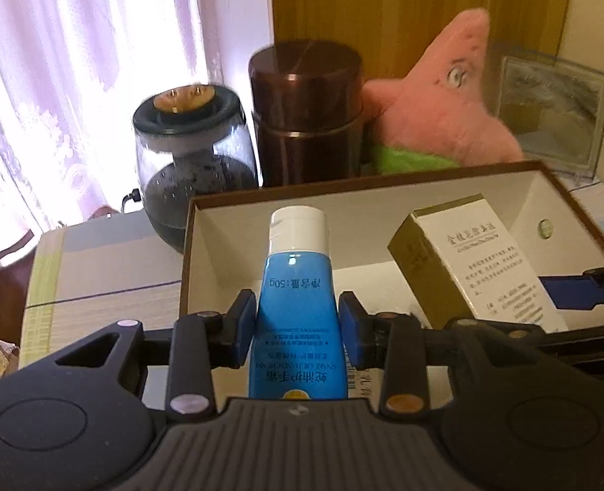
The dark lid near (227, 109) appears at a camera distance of 30.6cm.
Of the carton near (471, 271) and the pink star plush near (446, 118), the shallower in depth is the carton.
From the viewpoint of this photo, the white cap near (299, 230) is 15.8cm away.
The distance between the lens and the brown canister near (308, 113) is 30.9cm.
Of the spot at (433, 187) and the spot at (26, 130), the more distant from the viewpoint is the spot at (26, 130).
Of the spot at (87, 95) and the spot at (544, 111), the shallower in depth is the spot at (544, 111).
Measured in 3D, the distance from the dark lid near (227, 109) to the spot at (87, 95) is 107.2cm.
